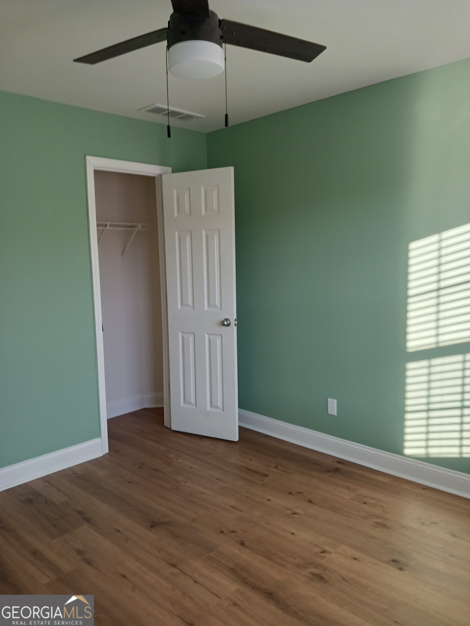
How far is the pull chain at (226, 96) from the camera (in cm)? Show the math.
Edge pixels: (225, 44), (226, 127)
Actual span ≈ 29.2 cm
Span in pixels = √((226 - 225)² + (127 - 44)²) = 83 px
Focal length ≈ 490 px
Depth = focal length × actual span / span in pixels = 490 × 29.2 / 83 = 172.4 cm
